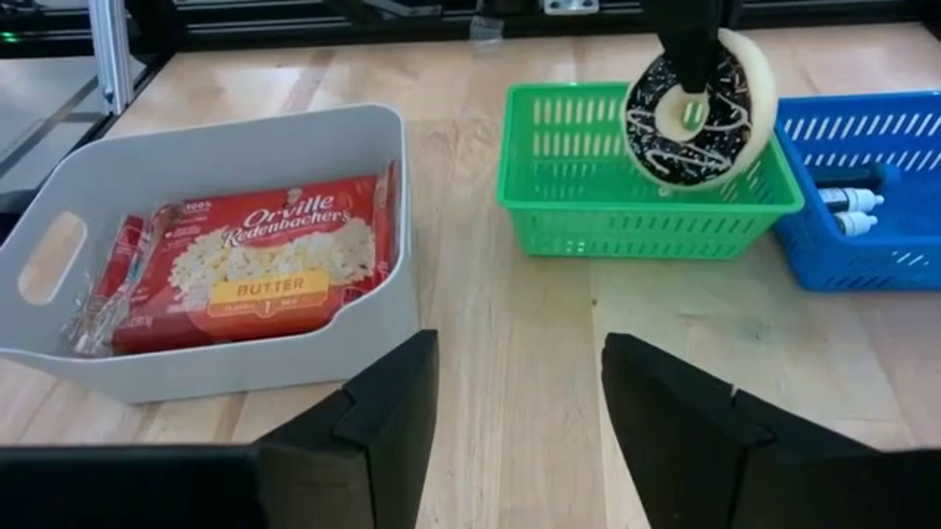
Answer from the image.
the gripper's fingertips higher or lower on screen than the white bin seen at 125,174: lower
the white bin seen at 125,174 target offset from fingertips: left 8.8 inches; up 0.3 inches; forward 7.6 inches
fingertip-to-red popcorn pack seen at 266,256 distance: 7.4 inches
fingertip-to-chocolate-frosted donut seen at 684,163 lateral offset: right 4.2 inches
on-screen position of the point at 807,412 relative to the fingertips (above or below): below
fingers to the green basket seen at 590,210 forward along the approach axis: 5.7 inches
